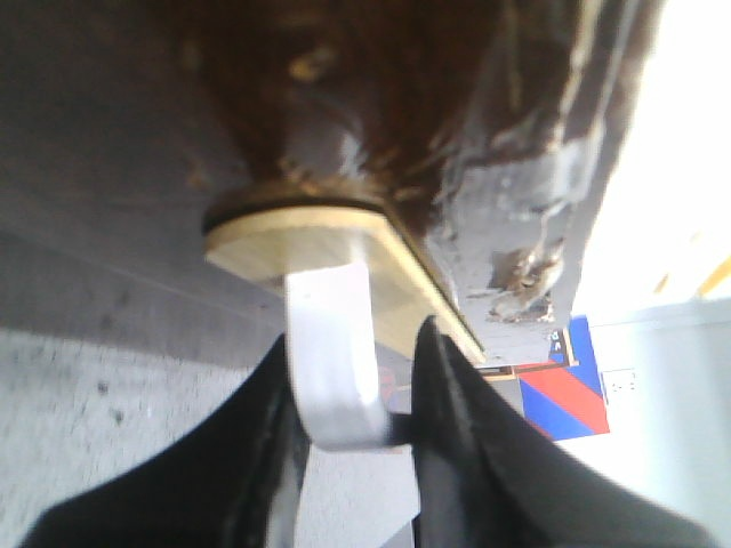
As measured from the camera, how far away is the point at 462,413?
85mm

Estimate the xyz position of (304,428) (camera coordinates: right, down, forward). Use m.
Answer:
(-0.011, 0.031, 0.097)

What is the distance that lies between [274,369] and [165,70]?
0.06 m

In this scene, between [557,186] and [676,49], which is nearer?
[676,49]

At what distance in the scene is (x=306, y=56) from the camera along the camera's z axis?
5.9cm

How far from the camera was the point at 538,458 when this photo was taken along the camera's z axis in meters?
0.07

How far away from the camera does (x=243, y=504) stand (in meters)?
0.06

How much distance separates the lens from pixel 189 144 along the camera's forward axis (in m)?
0.07

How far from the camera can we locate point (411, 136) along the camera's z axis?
0.244 ft

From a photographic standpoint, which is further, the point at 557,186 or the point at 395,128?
the point at 557,186

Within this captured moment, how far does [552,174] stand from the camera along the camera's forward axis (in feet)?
0.29

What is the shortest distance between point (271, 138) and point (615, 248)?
11.5 centimetres

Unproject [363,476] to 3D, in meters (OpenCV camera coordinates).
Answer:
(-0.003, 0.232, 0.574)

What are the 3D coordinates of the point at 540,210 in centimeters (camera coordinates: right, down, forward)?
(3.2, -0.7, 10.2)

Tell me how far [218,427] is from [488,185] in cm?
5.5

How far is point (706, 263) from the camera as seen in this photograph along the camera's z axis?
20.1 centimetres

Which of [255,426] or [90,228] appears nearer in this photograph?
[255,426]

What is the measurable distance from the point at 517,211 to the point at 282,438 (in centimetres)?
5.6

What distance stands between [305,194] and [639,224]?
0.09 m

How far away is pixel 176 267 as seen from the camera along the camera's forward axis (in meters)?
0.13
